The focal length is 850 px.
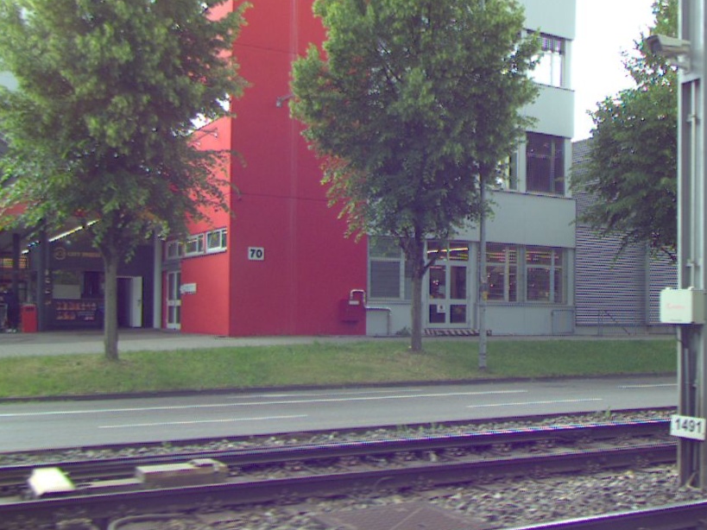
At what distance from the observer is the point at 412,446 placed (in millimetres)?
8580

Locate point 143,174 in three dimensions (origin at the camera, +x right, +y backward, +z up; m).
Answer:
(-4.62, -19.03, 1.90)

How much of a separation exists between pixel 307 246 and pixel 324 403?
55.5 feet

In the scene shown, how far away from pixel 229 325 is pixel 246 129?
6412mm

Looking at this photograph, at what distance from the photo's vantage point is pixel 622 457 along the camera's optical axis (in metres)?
7.85

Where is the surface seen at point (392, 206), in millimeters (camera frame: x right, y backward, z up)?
(1066, -22903, 1508)

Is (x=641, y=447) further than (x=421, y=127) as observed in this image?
No

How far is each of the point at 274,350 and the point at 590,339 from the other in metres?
11.3

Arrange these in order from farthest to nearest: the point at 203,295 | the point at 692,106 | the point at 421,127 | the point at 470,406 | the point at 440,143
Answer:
the point at 203,295
the point at 421,127
the point at 440,143
the point at 470,406
the point at 692,106

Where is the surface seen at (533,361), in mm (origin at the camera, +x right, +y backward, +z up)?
(5144, -24027, -2635)

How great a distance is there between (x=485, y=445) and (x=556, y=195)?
2839cm

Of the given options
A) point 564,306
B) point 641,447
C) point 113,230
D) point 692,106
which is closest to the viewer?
point 692,106

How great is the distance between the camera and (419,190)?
22.6 m

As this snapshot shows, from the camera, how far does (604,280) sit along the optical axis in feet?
121

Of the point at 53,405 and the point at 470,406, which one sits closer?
the point at 470,406

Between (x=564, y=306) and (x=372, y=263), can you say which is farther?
(x=564, y=306)

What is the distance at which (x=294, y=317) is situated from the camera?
29.8m

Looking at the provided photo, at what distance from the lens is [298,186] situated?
3008 cm

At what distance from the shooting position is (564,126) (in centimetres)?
3617

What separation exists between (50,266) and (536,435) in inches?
1340

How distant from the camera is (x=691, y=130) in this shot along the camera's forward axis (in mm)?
7201

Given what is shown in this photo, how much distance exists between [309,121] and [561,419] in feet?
52.7

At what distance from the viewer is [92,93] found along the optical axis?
18761 millimetres
